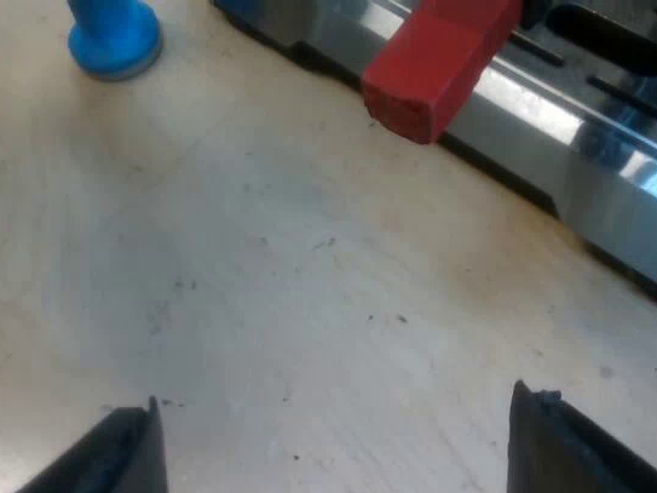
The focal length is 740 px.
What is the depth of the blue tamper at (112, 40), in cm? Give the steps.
Real size: about 5.1 cm
Endpoints: (68, 40), (162, 40)
Size in pixels = 162 - 68 = 94 px
Distance from the camera = focal length * real size / size in pixels = 740 * 5.1 / 94 = 40.1 cm
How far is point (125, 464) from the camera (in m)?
0.10
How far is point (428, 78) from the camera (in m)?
0.18
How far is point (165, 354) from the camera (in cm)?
32.5
